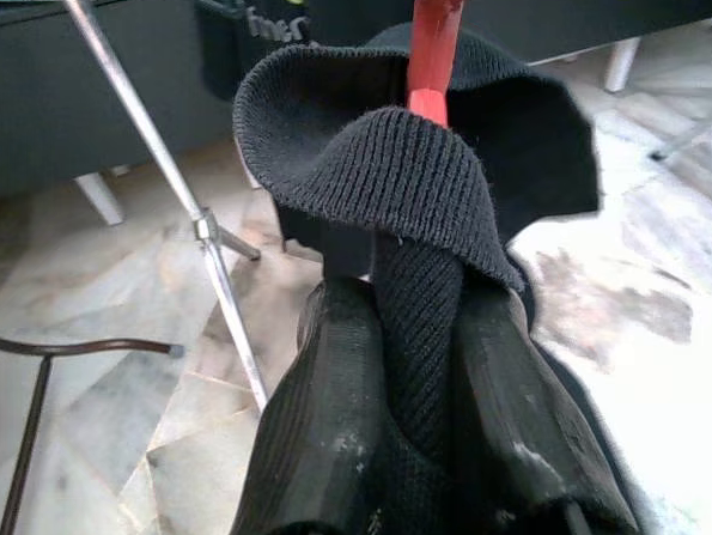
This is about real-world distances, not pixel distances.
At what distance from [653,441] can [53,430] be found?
3.476ft

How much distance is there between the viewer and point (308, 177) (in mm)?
81

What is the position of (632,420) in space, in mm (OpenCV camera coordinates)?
(460, 255, 789)

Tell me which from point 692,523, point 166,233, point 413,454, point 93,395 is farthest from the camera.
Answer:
point 166,233

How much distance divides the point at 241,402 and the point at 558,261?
2.330 ft

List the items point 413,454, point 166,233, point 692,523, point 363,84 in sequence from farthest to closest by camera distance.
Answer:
point 166,233 > point 692,523 > point 363,84 > point 413,454

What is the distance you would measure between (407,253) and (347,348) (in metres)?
0.02

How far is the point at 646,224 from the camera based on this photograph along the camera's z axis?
3.491 feet

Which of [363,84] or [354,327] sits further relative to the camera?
[363,84]

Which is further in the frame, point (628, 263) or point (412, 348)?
point (628, 263)

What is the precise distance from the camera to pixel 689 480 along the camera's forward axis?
2.359 ft

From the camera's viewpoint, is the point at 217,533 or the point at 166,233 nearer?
the point at 217,533

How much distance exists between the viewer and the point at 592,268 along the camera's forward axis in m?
1.00

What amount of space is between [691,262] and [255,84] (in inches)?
44.69

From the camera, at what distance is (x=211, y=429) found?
0.88m

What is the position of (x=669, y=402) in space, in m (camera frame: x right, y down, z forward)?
(0.531, 0.229, 0.800)

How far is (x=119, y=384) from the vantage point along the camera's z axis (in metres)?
0.96

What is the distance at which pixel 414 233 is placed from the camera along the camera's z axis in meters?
0.07

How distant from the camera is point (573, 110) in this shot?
0.12 m

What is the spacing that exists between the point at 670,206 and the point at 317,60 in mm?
1233

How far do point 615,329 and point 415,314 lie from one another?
968 millimetres

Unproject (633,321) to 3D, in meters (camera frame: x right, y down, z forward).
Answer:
(0.532, 0.103, 0.908)

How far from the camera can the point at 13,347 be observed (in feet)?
2.76
